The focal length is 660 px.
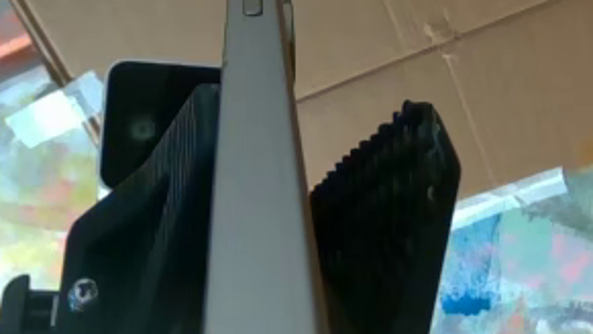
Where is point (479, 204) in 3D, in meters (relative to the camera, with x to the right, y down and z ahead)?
(0.223, 0.044, 0.846)

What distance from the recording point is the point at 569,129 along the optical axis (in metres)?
0.798

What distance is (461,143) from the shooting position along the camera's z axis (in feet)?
2.637

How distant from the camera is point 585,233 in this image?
0.875m

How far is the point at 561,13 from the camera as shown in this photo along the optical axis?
2.388ft

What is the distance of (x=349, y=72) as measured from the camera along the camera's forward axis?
75.5 cm

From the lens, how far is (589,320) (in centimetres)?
94.3

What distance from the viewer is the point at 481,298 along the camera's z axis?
3.048 feet

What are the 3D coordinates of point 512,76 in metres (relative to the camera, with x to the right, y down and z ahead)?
(0.243, -0.104, 0.764)

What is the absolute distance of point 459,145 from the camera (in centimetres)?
80.5

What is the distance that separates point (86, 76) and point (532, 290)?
63.7 cm

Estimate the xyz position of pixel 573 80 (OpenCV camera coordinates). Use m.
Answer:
(0.311, -0.100, 0.767)

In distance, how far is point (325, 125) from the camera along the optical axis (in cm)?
78.8
